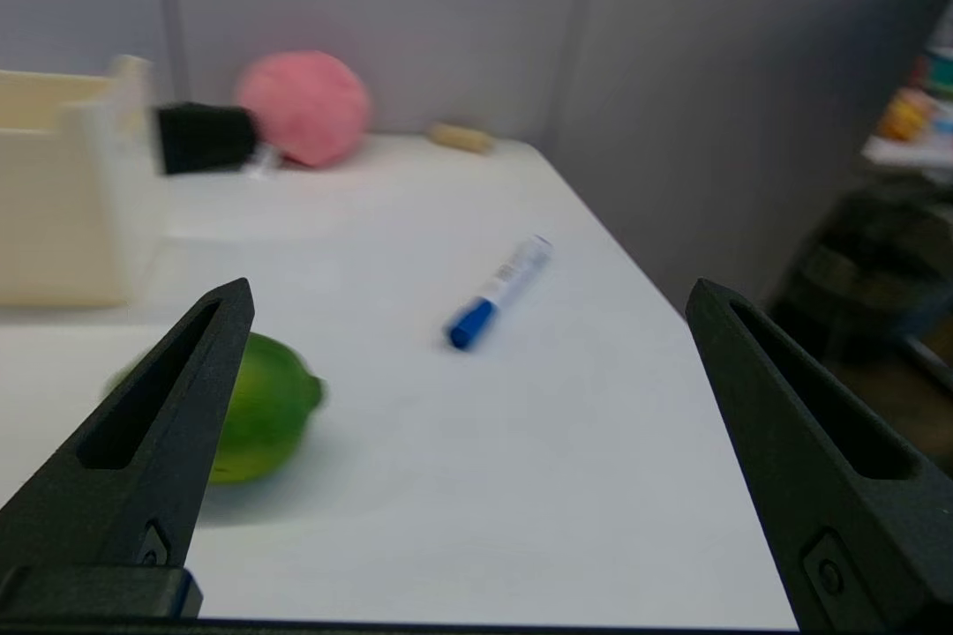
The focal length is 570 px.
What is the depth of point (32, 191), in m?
0.288
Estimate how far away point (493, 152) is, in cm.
61.5
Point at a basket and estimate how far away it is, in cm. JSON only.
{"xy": [0, 220], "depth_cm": 29.7}
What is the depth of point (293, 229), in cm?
44.0
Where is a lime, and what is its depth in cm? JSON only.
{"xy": [264, 410], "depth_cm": 22.6}
